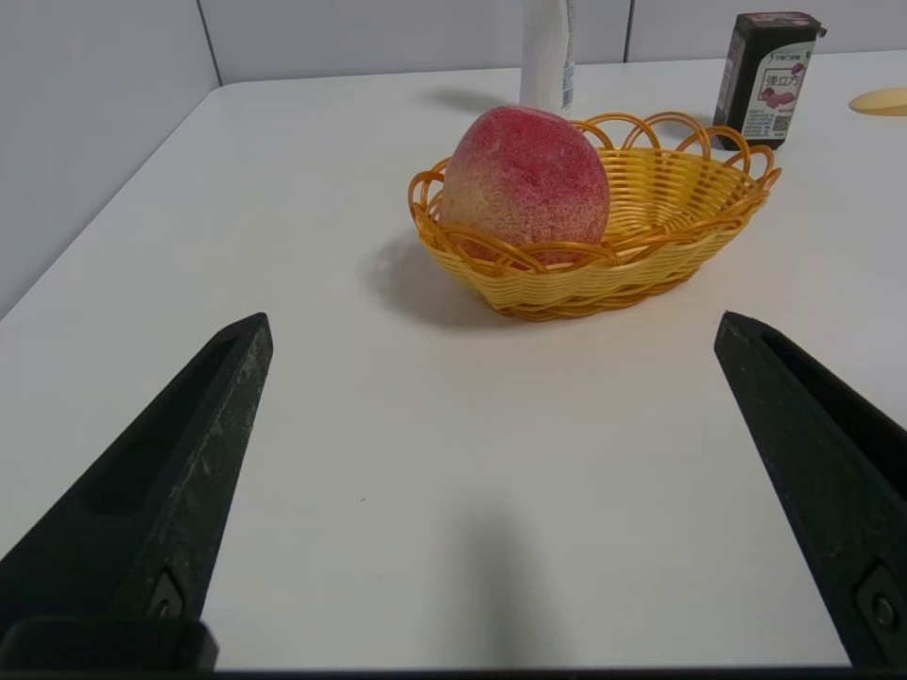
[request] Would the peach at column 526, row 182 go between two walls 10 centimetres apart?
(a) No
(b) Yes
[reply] (b)
